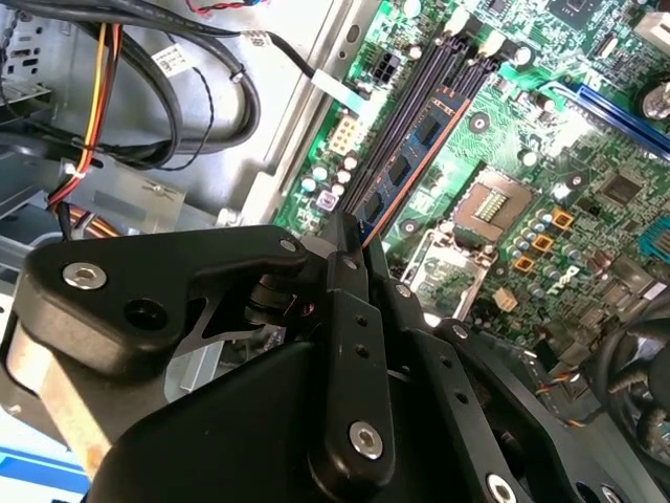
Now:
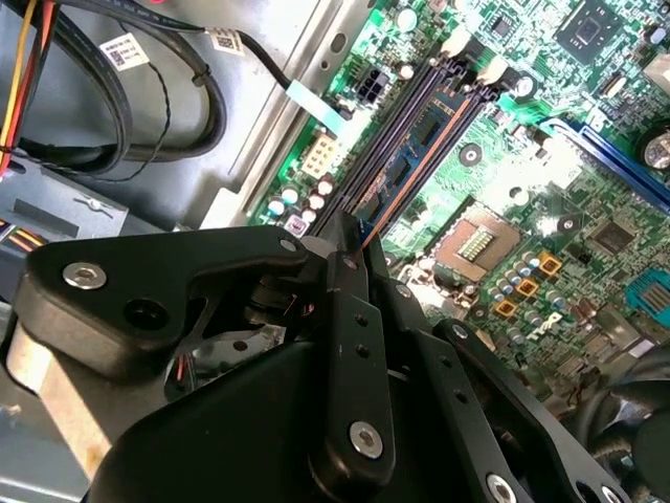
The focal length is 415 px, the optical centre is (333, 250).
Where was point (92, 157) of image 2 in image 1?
[151, 152]
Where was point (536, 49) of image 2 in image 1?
[531, 21]
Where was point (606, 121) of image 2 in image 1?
[603, 80]
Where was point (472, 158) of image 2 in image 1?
[481, 126]
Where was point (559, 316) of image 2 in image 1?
[576, 270]
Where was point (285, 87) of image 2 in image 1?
[310, 76]
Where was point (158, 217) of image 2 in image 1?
[207, 201]
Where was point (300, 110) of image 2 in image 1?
[324, 95]
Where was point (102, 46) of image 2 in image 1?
[153, 57]
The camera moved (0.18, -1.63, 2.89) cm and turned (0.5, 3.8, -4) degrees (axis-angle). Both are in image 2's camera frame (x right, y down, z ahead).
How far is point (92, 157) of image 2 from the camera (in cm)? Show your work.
Match in image 1: (151, 152)
Lens distortion: small
With the camera's turn undone = (151, 152) rotated by (-0.5, -3.8, 4) degrees = (125, 139)
Parallax in x = 125 - 92 = 33 px
Pixels from centre = 125 - 333 = -208 px
Depth = (focal length * move right - pixels from centre * move ahead) / parallax = (415 * 0.18 - (-208) * 2.89) / 33 = (74.7 - (-601.12)) / 33 = 675.82 / 33 = 20.5 cm
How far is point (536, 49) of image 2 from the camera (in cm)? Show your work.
Match in image 1: (531, 21)
Lens distortion: small
With the camera's turn undone = (531, 21) rotated by (-0.5, -3.8, 4) degrees = (512, 45)
Parallax in x = 512 - 536 = -24 px
Pixels from centre = 512 - 333 = 179 px
Depth = (focal length * move right - pixels from centre * move ahead) / parallax = (415 * 0.18 - 179 * 2.89) / (-24) = (74.7 - 517.31) / (-24) = -442.61 / (-24) = 18.4 cm
